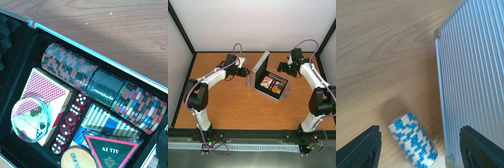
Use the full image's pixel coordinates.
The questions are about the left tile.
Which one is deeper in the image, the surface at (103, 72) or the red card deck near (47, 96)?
red card deck near (47, 96)
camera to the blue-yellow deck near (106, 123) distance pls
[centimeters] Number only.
21.2
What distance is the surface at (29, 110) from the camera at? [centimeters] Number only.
24.3
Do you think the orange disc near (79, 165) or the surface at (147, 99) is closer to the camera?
surface at (147, 99)
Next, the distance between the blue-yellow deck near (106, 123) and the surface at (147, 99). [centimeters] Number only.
5.6
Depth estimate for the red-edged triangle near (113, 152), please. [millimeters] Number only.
202
